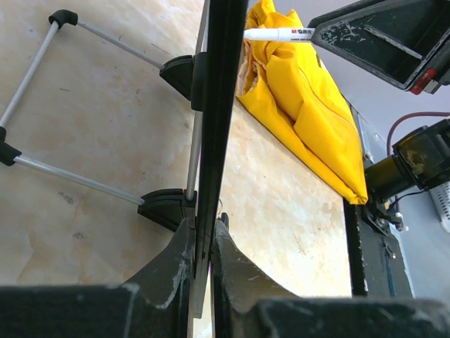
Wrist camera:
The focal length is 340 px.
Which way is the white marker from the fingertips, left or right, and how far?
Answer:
5.9 cm right
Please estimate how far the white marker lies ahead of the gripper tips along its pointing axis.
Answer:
Around 16.9 cm
